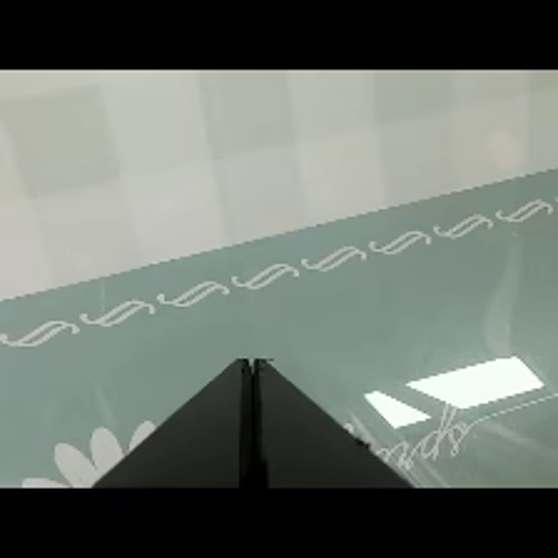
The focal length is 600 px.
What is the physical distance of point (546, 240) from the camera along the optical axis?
0.32 m

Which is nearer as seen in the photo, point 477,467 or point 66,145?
point 66,145

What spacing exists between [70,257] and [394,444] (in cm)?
20.1

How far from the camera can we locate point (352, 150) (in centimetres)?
28.1

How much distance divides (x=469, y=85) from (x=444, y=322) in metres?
0.12

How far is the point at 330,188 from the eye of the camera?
0.28 meters

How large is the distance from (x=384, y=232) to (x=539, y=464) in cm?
18.8

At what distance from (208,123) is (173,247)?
0.06 meters

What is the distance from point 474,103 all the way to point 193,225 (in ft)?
0.49

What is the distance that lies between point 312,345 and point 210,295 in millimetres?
60

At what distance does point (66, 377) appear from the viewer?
0.28 metres

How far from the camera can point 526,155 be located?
30.6 cm

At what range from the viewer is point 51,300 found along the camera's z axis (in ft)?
0.87

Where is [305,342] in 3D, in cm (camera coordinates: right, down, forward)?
(2.3, 2.7, 30.3)

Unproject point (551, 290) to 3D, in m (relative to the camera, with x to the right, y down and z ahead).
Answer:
(0.163, 0.001, 0.334)

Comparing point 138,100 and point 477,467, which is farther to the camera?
point 477,467

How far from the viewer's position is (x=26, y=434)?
0.913ft

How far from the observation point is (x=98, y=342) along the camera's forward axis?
0.903ft

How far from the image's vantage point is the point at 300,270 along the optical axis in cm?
29.1

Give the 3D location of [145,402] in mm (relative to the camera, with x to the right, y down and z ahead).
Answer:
(-55, 55, 290)
